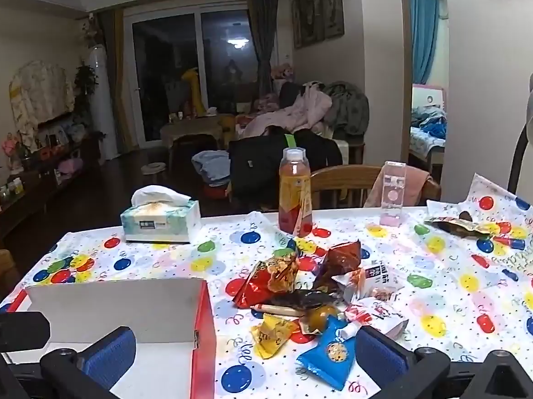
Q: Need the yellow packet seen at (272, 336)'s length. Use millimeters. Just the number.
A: 60
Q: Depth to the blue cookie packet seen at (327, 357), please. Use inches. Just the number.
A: 15.5
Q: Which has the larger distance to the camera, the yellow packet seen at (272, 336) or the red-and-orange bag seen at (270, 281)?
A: red-and-orange bag
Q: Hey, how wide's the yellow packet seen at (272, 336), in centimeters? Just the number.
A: 4.2
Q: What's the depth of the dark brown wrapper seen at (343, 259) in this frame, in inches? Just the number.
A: 20.8
